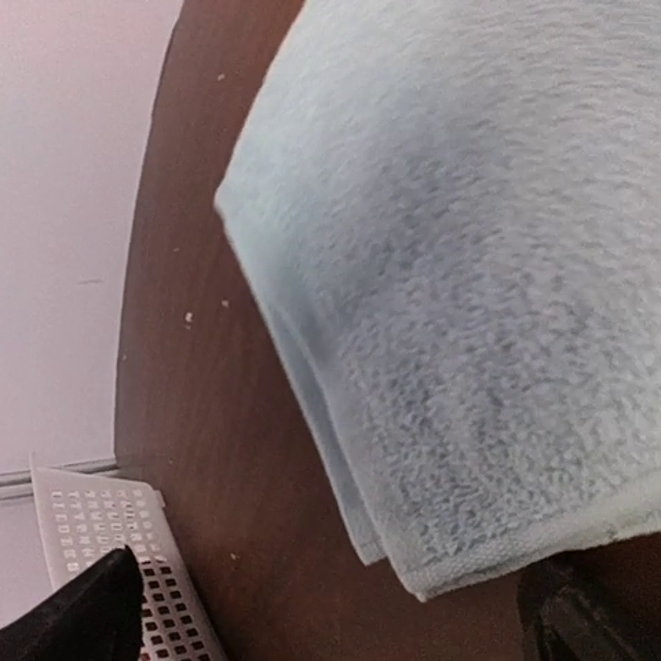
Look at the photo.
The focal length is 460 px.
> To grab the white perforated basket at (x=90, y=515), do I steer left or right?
left
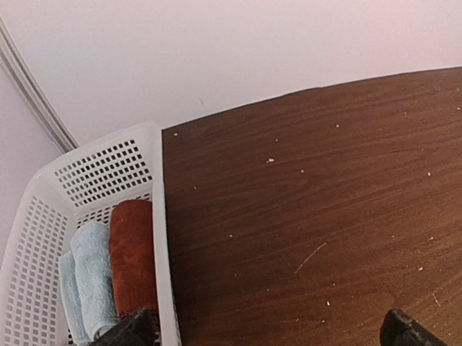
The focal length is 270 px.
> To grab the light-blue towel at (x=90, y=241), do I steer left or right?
left
